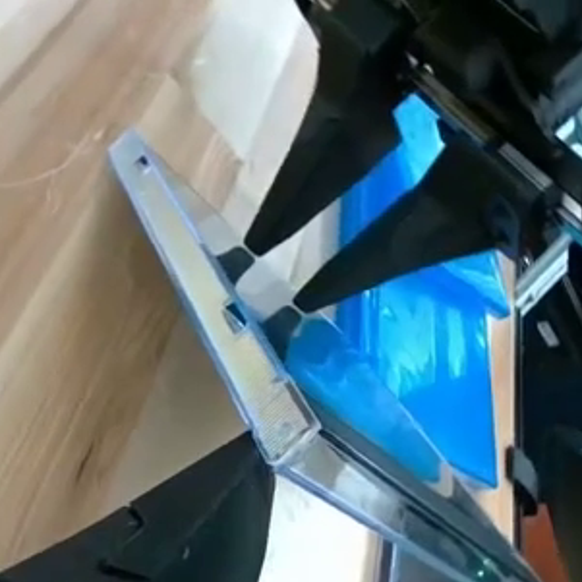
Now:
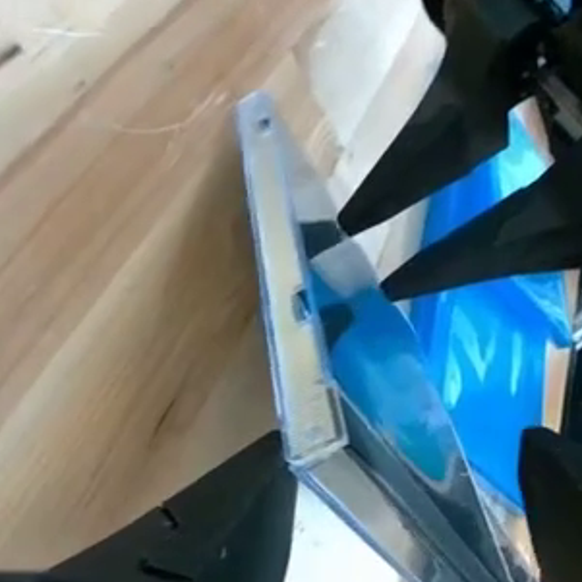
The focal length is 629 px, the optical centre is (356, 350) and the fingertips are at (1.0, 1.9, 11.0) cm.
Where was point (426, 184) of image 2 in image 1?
[331, 189]
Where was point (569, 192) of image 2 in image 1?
[450, 188]
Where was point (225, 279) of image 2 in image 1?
[128, 317]
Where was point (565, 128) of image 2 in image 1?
[446, 122]
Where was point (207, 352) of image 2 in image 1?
[122, 390]
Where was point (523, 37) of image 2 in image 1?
[388, 44]
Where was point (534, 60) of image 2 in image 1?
[406, 61]
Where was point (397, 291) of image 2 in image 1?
[313, 302]
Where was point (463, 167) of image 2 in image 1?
[360, 169]
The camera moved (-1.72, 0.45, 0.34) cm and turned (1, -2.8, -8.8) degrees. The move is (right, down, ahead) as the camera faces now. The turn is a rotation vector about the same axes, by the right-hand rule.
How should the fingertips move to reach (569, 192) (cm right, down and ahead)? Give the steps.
Same point in image 1: (450, 188)
Lens distortion: small
Without the rotation = (450, 188) rotated by (-1, 2.8, 8.8) degrees = (504, 217)
Shift in x = 504 - 569 = -65 px
Pixels from centre = 504 - 356 = 148 px
Depth = (focal length * move right - pixels from centre * move ahead) / shift = (629 * (-1.72) - 148 * 0.34) / (-65) = (-1081.88 - 50.32) / (-65) = -1132.2 / (-65) = 17.4 cm
Right of the camera = (x - centre x) * depth / focal length = (569 - 356) * 17.4 / 629 = 5.9 cm
Down from the camera = (y - centre y) * depth / focal length = (192 - 350) * 17.4 / 629 = -4.4 cm
From the fingertips = (right, down, depth) - fingertips = (5.9, -4.4, 17.4) - (1.0, 1.9, 11.0) = (4.9, -6.3, 6.4) cm
Between the fingers? no
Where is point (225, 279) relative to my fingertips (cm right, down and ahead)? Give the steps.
Same point in image 1: (128, 317)
Lens distortion: small
Without the rotation = (128, 317) rotated by (-1, 2.8, 8.8) degrees = (169, 297)
Shift in x = 169 - 225 = -56 px
Pixels from centre = 169 - 356 = -187 px
Depth = (focal length * move right - pixels from centre * move ahead) / shift = (629 * (-1.72) - (-187) * 0.34) / (-56) = (-1081.88 - (-63.58)) / (-56) = -1018.3 / (-56) = 18.2 cm
Right of the camera = (x - centre x) * depth / focal length = (225 - 356) * 18.2 / 629 = -3.8 cm
Down from the camera = (y - centre y) * depth / focal length = (279 - 350) * 18.2 / 629 = -2.1 cm
From the fingertips = (right, down, depth) - fingertips = (-3.8, -2.1, 18.2) - (1.0, 1.9, 11.0) = (-4.8, -4.0, 7.2) cm
Between the fingers? no
